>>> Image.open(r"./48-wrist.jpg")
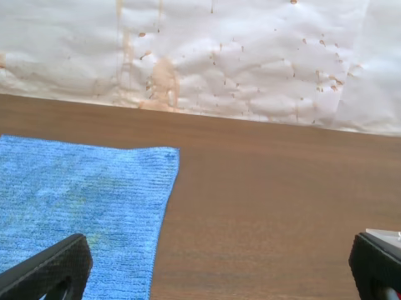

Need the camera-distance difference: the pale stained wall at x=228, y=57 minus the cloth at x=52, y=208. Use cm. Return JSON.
{"result_cm": 22.4}
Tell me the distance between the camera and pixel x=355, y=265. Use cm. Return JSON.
{"result_cm": 8.6}
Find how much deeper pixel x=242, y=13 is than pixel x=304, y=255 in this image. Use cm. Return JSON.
{"result_cm": 21.9}
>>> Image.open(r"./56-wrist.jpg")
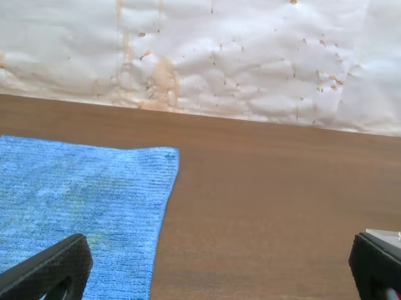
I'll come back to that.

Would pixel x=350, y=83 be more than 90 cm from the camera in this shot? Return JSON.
{"result": false}
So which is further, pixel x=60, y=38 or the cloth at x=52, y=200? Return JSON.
{"result": "pixel x=60, y=38"}
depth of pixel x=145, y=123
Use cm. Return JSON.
{"result_cm": 55.4}
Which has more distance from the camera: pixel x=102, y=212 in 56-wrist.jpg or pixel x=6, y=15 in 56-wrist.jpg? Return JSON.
{"result": "pixel x=6, y=15 in 56-wrist.jpg"}
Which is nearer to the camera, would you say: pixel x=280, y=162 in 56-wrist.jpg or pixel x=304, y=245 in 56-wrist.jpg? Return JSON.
{"result": "pixel x=304, y=245 in 56-wrist.jpg"}
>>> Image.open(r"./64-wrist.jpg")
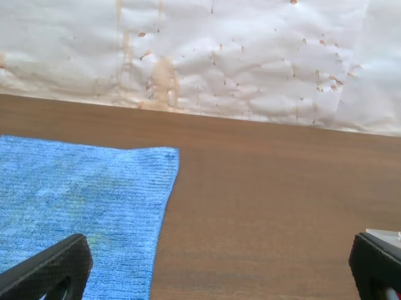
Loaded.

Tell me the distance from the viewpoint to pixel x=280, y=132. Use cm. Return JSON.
{"result_cm": 57.2}
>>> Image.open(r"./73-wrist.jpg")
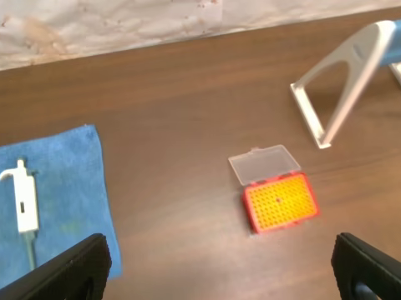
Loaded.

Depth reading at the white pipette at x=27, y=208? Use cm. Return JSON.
{"result_cm": 50.0}
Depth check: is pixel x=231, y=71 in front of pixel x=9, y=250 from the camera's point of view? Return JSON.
{"result": false}
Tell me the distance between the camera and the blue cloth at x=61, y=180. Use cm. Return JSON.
{"result_cm": 53.7}
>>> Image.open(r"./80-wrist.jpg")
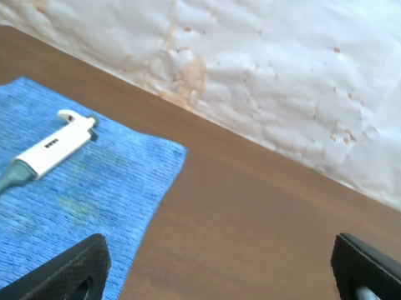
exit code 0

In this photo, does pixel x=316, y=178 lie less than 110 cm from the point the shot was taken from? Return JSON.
{"result": true}
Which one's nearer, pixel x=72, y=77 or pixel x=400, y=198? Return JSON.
{"result": "pixel x=72, y=77"}
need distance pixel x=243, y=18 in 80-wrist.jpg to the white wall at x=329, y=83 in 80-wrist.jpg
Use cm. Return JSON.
{"result_cm": 21.8}
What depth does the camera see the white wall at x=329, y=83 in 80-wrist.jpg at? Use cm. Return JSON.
{"result_cm": 54.3}
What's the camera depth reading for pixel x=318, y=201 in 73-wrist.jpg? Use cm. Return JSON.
{"result_cm": 55.2}
